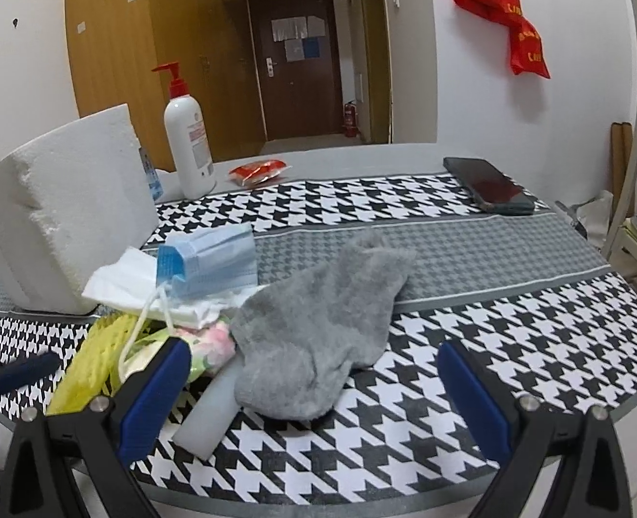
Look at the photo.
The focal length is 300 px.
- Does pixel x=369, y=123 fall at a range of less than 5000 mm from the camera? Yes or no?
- yes
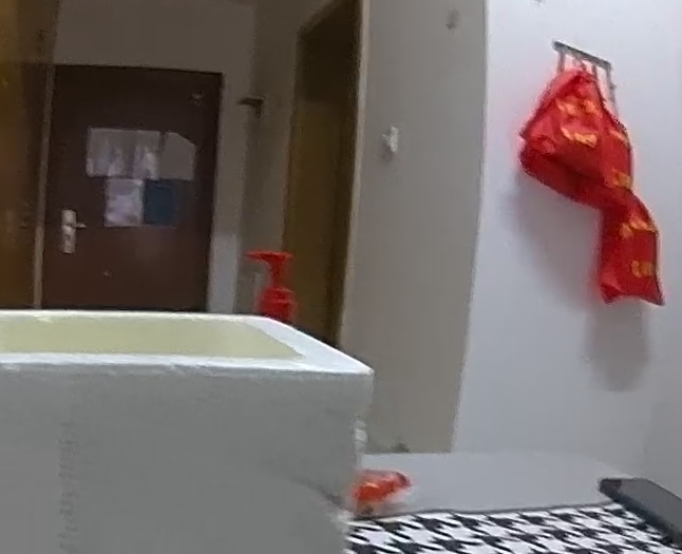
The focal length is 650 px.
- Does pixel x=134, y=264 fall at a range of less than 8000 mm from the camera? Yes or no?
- yes
